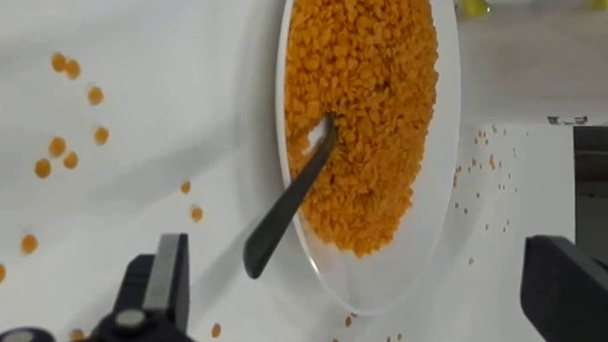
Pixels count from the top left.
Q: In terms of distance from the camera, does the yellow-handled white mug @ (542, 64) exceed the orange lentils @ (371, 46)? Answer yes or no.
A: Yes.
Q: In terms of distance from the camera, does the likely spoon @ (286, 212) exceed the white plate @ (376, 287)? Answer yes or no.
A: No.
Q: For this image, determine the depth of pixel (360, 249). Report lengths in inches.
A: Approximately 11.2 inches.
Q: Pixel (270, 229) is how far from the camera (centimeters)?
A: Maybe 18.3 centimeters.
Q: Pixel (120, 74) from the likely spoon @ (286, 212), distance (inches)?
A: Close to 2.6 inches.
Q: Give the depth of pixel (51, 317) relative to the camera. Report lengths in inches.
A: About 5.8 inches.
